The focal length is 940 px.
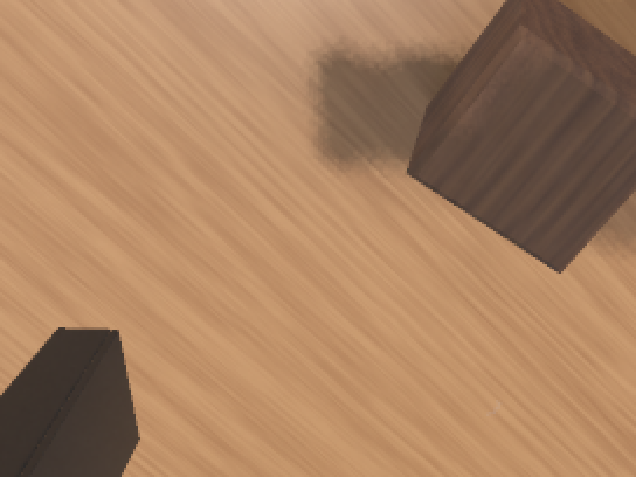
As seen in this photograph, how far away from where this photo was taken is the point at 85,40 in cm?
19.0

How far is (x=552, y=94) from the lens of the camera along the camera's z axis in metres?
0.141

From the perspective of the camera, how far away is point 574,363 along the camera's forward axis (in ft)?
0.668

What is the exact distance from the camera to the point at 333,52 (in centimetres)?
17.9

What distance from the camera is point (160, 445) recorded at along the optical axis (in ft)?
0.787

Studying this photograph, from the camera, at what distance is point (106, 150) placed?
201 millimetres

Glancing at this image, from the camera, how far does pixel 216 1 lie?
17.9cm

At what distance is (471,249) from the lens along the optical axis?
0.195 meters
